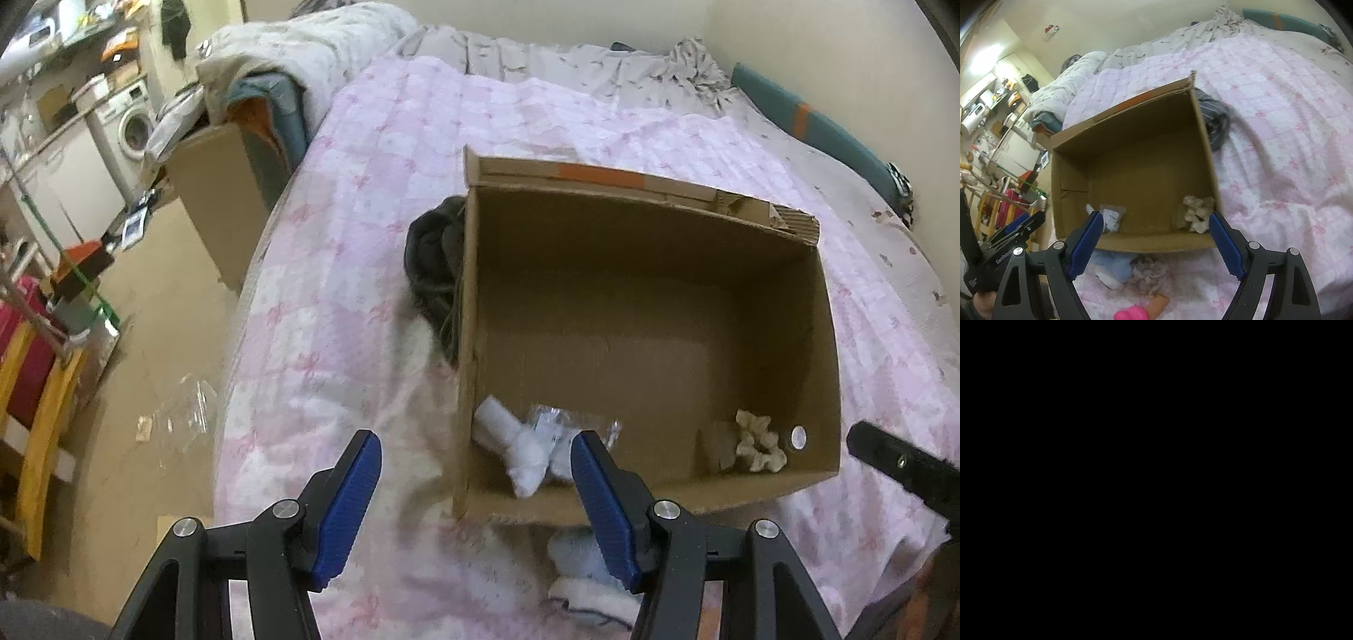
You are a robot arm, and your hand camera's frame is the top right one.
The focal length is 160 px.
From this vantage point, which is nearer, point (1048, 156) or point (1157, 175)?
point (1157, 175)

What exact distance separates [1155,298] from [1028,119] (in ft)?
2.545

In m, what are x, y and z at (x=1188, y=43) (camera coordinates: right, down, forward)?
(0.201, -0.742, 0.766)

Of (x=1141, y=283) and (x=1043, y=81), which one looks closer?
(x=1141, y=283)

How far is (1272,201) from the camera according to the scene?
190mm

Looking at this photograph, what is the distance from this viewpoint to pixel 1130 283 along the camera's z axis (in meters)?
0.192

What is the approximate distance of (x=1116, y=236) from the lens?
24.3 cm

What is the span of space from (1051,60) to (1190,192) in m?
1.959

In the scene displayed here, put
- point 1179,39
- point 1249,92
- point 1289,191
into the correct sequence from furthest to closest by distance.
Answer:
1. point 1179,39
2. point 1249,92
3. point 1289,191

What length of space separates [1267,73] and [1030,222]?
636 millimetres

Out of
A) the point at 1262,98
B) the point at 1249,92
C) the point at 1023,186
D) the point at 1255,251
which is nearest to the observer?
the point at 1255,251

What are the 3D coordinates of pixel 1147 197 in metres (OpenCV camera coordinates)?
(-0.017, 0.066, 0.273)

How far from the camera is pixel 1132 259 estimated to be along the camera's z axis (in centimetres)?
20.0

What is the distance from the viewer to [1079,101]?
2.069 feet

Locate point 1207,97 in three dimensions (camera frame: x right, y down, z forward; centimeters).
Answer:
(11.0, -13.6, 30.5)

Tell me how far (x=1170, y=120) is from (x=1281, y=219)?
22.6 cm

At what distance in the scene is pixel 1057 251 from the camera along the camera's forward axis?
0.060m

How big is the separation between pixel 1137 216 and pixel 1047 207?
1556 mm

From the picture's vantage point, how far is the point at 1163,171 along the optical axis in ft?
0.895

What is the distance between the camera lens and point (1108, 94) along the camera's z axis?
0.659 m

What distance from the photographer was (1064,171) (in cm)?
28.2

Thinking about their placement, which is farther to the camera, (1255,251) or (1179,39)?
(1179,39)

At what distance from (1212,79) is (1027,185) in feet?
6.175
